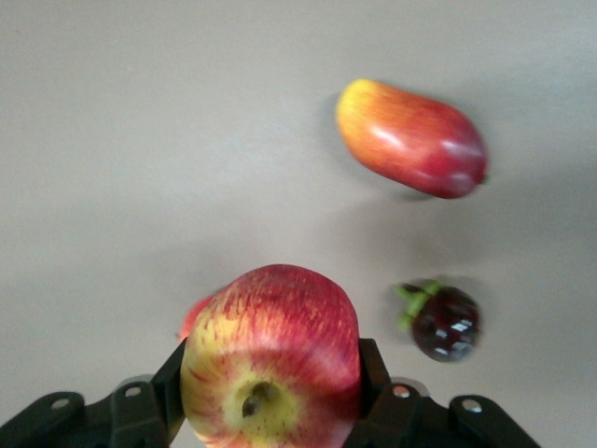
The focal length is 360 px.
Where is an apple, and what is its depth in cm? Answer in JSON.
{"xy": [270, 368], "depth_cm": 11.4}
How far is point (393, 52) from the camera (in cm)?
28.6
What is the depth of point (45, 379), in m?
0.450
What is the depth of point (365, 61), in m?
0.292
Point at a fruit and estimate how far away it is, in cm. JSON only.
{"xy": [407, 135], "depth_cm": 24.7}
